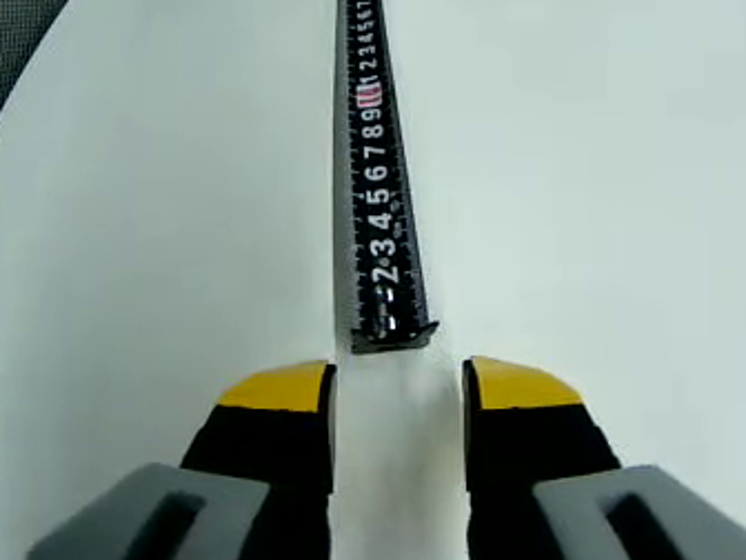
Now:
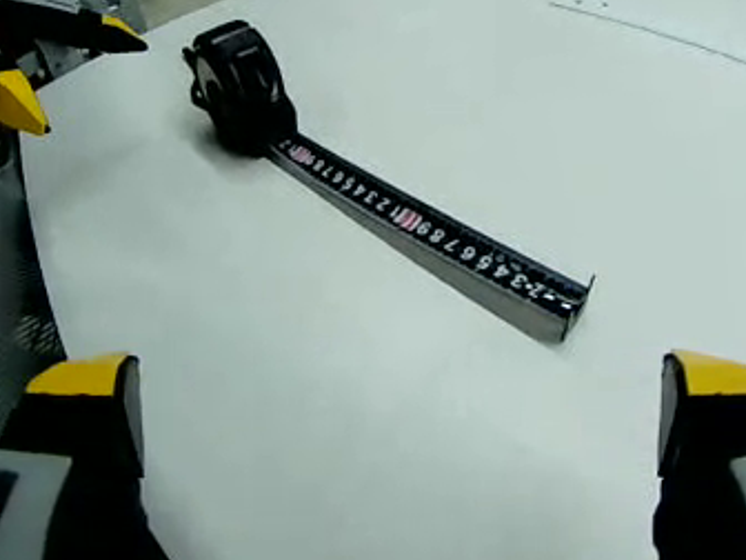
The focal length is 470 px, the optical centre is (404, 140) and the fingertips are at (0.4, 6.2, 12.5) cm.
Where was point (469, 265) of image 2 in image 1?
[359, 187]
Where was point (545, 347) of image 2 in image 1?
[336, 333]
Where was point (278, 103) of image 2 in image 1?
out of view
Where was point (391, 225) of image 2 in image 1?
[349, 90]
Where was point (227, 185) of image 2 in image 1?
out of view
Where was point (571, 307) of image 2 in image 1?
[389, 329]
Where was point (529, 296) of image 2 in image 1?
[367, 275]
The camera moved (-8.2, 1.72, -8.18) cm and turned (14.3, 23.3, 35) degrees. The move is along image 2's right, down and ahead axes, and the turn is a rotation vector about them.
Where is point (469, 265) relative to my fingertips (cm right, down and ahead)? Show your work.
In image 1: (359, 187)
Lens distortion: small
With the camera's turn undone = (359, 187) rotated by (-14.3, -23.3, -35) degrees = (233, 404)
Shift in x = 233 - 469 = -236 px
Pixels from centre = 233 - 404 = -171 px
Depth = (focal length · move right - pixels from centre · move ahead) / shift = (470 · (-8.2) - (-171) · (-8.18)) / (-236) = (-3854 - 1398.78) / (-236) = -5252.78 / (-236) = 22.3 cm
Right of the camera ≈ 3.2 cm
Down from the camera ≈ 6.1 cm
From the fingertips = (right, down, depth) - fingertips = (3.2, 6.1, 22.3) - (0.4, 6.2, 12.5) = (2.8, -0.1, 9.8) cm
Between the fingers? no
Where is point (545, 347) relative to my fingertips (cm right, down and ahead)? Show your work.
In image 1: (336, 333)
Lens distortion: noticeable, but triangulation still works here
With the camera's turn undone = (336, 333) rotated by (-14.3, -23.3, -35) degrees = (310, 585)
Shift in y = 585 - 347 = 238 px
Pixels from centre = 585 - 140 = 445 px
Depth = (focal length · move down - pixels from centre · move ahead) / shift = (470 · 1.72 - 445 · (-8.18)) / 238 = (808.4 - (-3640.1)) / 238 = 4448.5 / 238 = 18.7 cm
Right of the camera ≈ 6.2 cm
Down from the camera ≈ 9.2 cm
From the fingertips = (right, down, depth) - fingertips = (6.2, 9.2, 18.7) - (0.4, 6.2, 12.5) = (5.8, 3.0, 6.2) cm
Between the fingers? no
